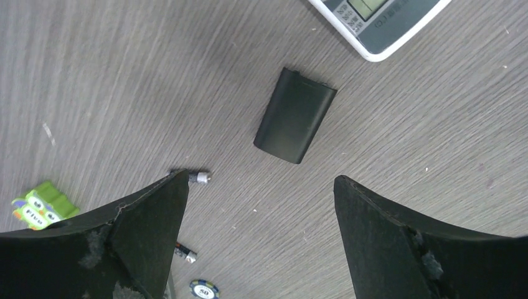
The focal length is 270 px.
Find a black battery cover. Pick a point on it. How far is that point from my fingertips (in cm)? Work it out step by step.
Where the fingertips would meet: at (259, 181), depth: about 14.9 cm
Black battery cover: at (295, 114), depth: about 18.7 cm
Forward = object depth - fingertip depth = 18.7 - 14.9 = 3.8 cm
Right of the fingertips: about 2.4 cm
Down from the fingertips: about -4.1 cm
Total distance = sqrt(forward^2 + right^2 + down^2) = sqrt(3.8^2 + 2.4^2 + (-4.1)^2) = 6.1 cm
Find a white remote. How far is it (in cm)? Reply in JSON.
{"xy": [380, 21], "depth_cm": 14.2}
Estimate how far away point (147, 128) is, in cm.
23.2
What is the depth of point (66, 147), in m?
0.27
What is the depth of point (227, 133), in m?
0.22
